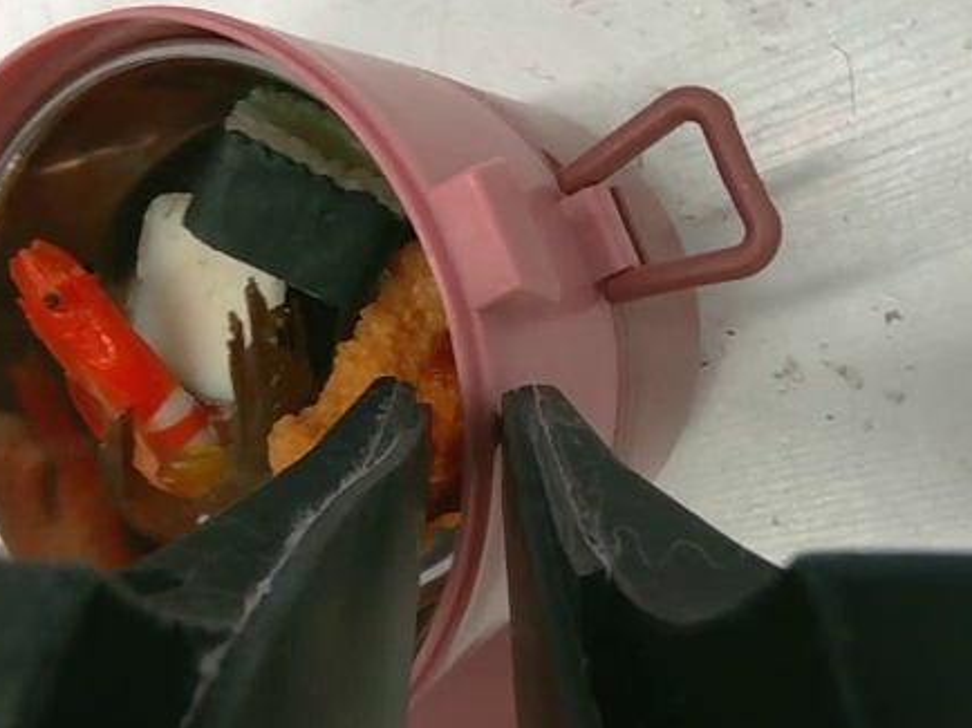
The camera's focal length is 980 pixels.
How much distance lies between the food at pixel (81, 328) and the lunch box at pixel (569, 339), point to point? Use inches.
The direct distance between the food at pixel (81, 328) and the lunch box at pixel (569, 339) works out to 3.9 in.

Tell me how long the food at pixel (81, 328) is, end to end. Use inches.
Along its longest axis, the food at pixel (81, 328) measures 2.5 in.

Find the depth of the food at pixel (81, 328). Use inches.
The range from the camera to the food at pixel (81, 328) is 7.8 in.

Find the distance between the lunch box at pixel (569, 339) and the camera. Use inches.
Relative to the camera, the lunch box at pixel (569, 339) sits at a depth of 7.0 in.

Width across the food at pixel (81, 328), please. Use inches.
A grasp on the food at pixel (81, 328) requires a jaw opening of about 0.6 in.

